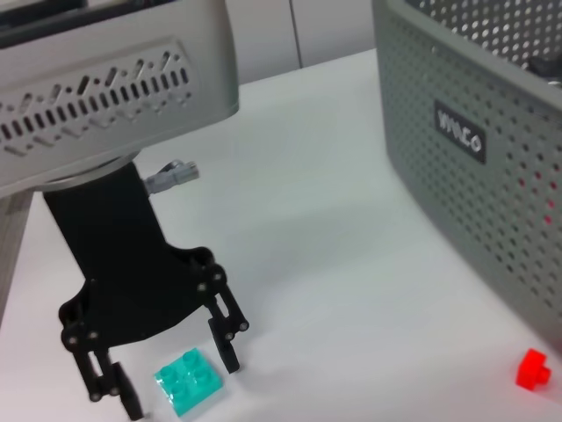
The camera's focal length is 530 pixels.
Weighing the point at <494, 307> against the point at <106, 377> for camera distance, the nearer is the point at <106, 377>.
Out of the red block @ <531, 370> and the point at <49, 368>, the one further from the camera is the point at <49, 368>.
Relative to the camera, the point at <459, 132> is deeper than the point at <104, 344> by 5.7 centimetres.
